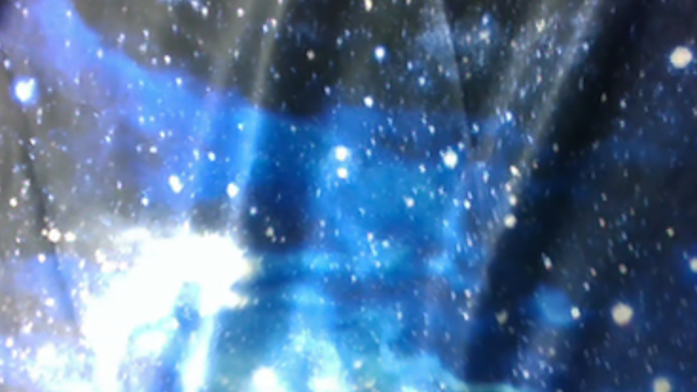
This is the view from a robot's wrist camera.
Estimate how far from the lens the spot at pixel (654,154) is.
(A) 140mm
(B) 366mm
(C) 226mm
Answer:
B
Could you estimate how far the spot at pixel (71,203) is from the camera?
(A) 827mm
(B) 411mm
(C) 204mm
(D) 101mm
Answer:
B
At what distance from the camera does the spot at pixel (339,55) appear?
(A) 810mm
(B) 384mm
Answer:
B
Is the spot at pixel (296,76) more distant from the camera than 200mm?
(A) Yes
(B) No
Answer:
A
